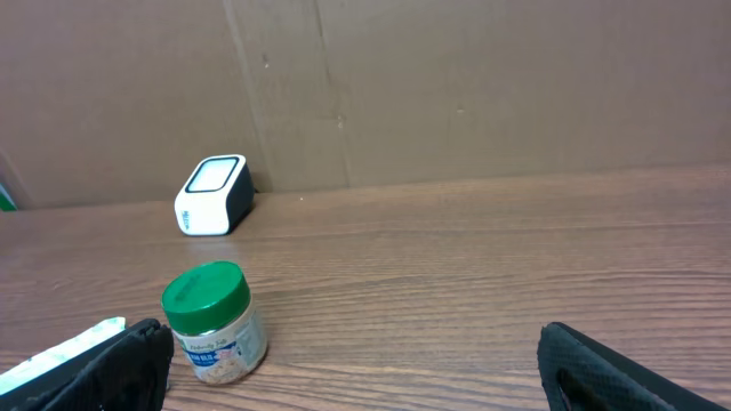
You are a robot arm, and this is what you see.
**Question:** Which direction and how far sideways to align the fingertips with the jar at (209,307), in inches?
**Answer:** Left 4.6 in

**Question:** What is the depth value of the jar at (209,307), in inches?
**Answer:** Approximately 11.0 in

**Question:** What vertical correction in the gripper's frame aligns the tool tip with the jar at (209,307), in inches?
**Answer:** Down 4.6 in

